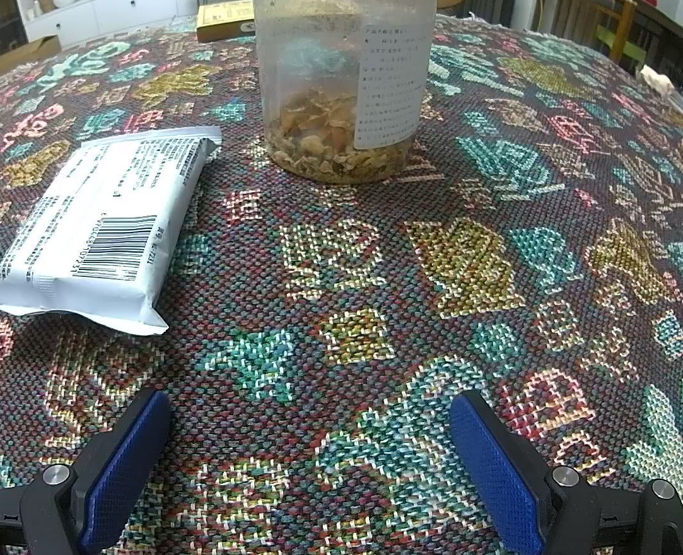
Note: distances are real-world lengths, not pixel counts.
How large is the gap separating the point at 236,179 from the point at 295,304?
8.1 centimetres

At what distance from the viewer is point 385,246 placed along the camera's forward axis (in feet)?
0.538

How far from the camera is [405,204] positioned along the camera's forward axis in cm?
18.2

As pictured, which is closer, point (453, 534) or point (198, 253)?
point (453, 534)

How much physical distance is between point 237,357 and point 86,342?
0.196 ft

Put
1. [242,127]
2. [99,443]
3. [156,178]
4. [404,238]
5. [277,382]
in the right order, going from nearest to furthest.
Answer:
[99,443] < [277,382] < [156,178] < [404,238] < [242,127]

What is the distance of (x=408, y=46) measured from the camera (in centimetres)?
14.1

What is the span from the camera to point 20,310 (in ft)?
0.333

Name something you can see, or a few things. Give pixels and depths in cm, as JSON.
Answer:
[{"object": "white soft packet", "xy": [108, 231], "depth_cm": 12.0}]

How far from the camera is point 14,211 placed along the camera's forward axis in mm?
165

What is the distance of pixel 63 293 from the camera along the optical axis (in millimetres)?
104

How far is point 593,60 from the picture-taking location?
1.577 feet

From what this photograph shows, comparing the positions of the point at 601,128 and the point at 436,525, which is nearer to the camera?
the point at 436,525

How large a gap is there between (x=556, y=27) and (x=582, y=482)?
2441 mm

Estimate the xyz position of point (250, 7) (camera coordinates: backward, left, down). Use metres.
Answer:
(-0.369, 0.098, -0.317)

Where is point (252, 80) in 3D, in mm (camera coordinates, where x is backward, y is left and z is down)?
(-262, 64, -149)

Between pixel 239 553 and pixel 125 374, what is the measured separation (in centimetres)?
7.1

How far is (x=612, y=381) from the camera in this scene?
12.9cm
